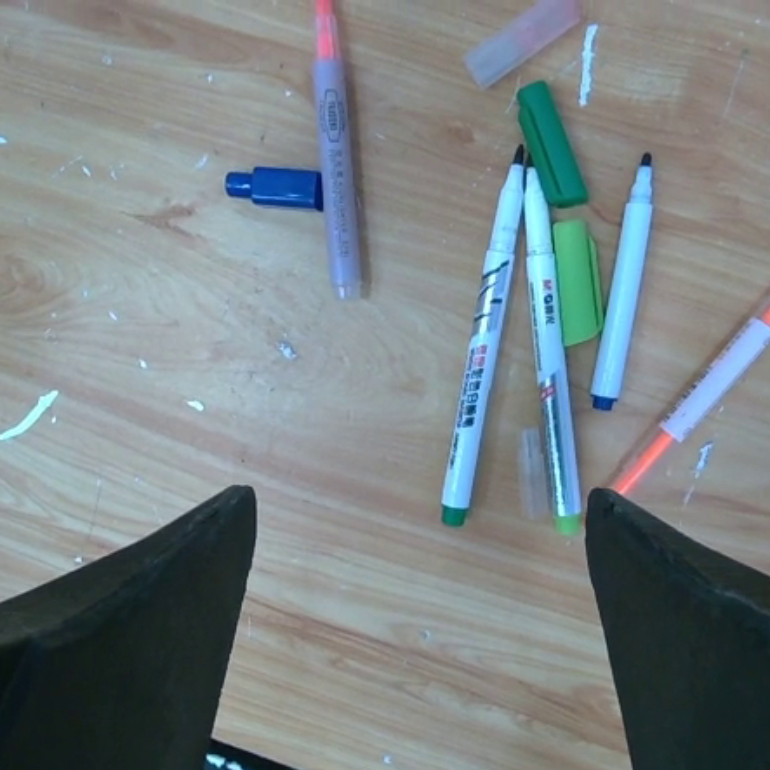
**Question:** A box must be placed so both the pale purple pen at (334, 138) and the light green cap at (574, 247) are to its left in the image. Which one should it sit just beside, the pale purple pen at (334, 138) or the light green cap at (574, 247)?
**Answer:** The light green cap

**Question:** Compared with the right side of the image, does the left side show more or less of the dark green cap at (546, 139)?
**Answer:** Less

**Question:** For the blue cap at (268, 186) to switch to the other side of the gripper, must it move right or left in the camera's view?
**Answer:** Right

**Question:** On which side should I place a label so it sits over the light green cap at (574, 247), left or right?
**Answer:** Right

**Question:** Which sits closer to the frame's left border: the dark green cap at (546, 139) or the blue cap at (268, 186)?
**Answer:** The blue cap

